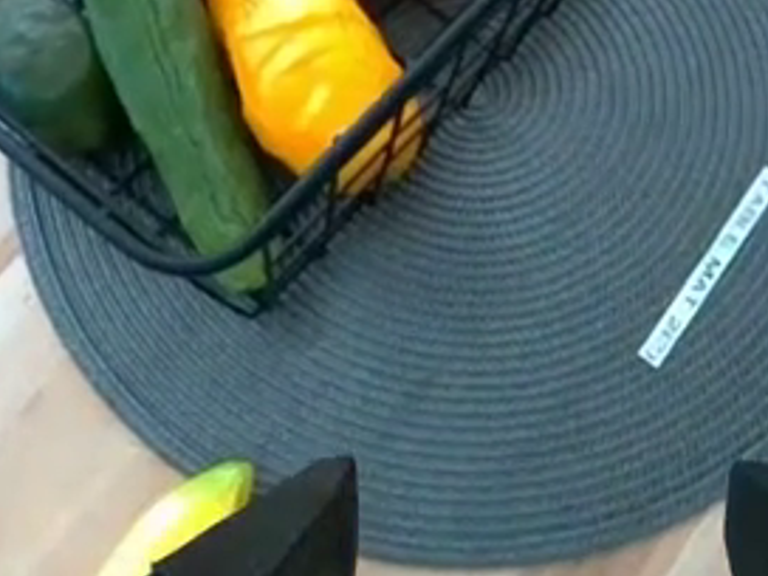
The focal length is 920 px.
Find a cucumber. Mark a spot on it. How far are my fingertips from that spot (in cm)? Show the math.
Where the fingertips would meet: at (562, 507), depth ≈ 11.0 cm
Cucumber: at (159, 38), depth ≈ 32.0 cm
Ahead = object depth - fingertip depth = 32.0 - 11.0 = 21.0 cm
Right of the fingertips ≈ -12.2 cm
Down from the fingertips ≈ -12.7 cm
Total distance = √(ahead² + right² + down²) = √(21.0² + (-12.2)² + (-12.7)²) = 27.4 cm
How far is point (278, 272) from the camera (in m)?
0.337
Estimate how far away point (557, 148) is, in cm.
36.8
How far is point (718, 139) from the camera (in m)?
0.371
